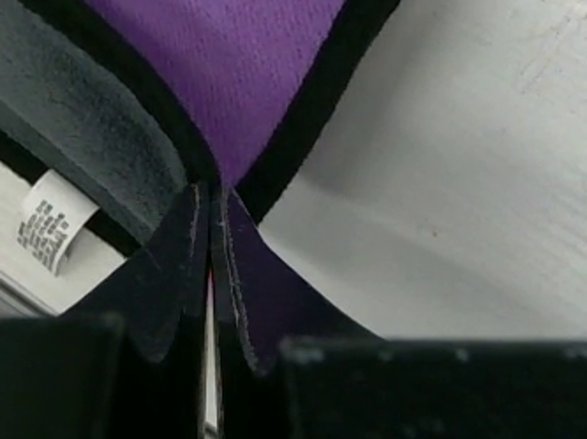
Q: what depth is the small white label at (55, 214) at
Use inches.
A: 8.9 in
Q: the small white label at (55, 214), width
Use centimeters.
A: 2.1 cm
